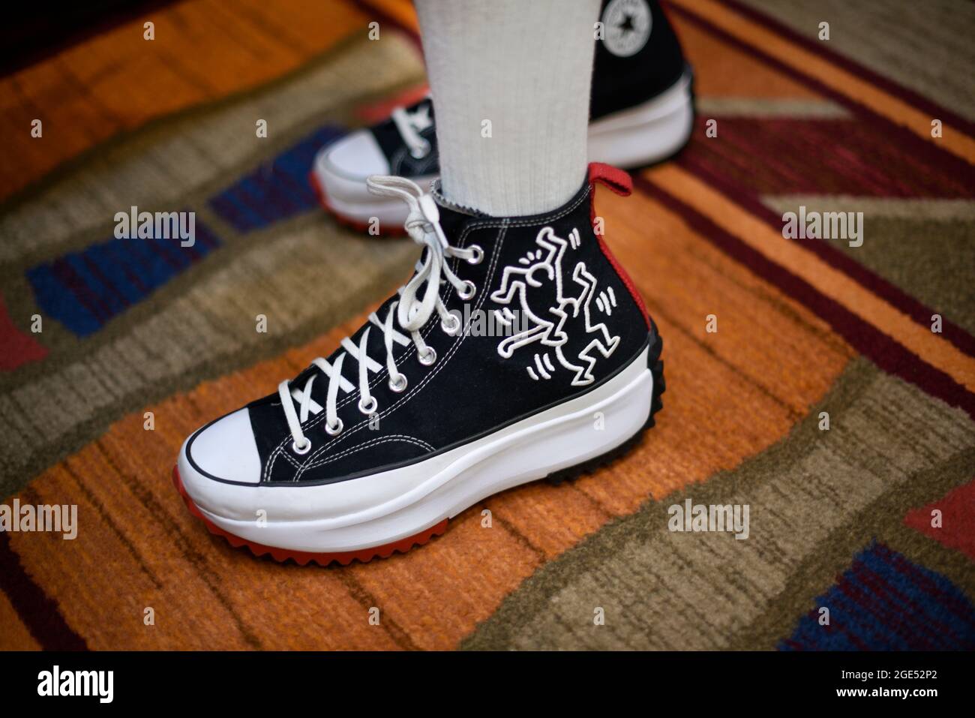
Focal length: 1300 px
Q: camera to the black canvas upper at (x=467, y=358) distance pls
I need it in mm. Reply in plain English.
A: The black canvas upper at (x=467, y=358) is at a depth of 734 mm.
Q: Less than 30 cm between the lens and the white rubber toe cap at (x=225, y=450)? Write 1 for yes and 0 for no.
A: 0
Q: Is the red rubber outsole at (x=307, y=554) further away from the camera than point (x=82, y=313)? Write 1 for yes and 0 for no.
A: 0
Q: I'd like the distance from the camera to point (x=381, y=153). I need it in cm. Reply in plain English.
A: Point (x=381, y=153) lies at roughly 96.8 cm from the camera.
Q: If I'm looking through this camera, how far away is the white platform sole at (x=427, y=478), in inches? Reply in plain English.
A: The distance between the lens and the white platform sole at (x=427, y=478) is 29.3 in.
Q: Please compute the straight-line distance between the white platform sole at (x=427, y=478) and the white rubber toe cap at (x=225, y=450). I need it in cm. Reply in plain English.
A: The segment joining the white platform sole at (x=427, y=478) and the white rubber toe cap at (x=225, y=450) has a length of 11.6 cm.
